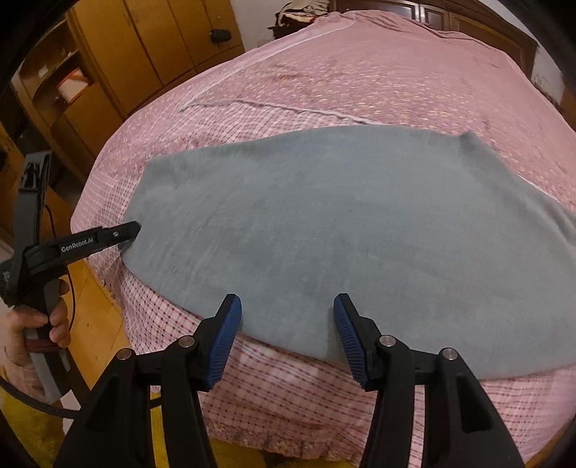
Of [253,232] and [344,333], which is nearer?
[344,333]

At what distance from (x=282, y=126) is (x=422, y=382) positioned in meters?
0.238

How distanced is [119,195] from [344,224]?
0.936 feet

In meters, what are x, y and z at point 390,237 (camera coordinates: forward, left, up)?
(0.128, -0.064, 0.002)

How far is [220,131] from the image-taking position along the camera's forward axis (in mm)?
224

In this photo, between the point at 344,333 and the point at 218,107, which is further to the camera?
the point at 218,107

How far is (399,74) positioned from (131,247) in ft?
1.516

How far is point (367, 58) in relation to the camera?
1.091ft

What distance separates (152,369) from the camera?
6.1 cm

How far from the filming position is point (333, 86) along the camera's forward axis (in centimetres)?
25.6

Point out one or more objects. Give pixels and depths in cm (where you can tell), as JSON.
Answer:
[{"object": "yellow rug", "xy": [32, 424]}, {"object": "pants", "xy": [324, 215], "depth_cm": 14.5}]

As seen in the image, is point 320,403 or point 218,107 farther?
point 218,107

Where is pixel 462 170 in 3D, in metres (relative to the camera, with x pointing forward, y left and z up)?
(0.136, -0.147, 0.059)

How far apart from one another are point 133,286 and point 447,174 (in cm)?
28.1

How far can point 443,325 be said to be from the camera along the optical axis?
9.8cm

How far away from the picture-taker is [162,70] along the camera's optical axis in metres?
1.159

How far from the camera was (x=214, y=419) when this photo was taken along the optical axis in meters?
0.114

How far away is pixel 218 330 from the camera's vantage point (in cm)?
8.5
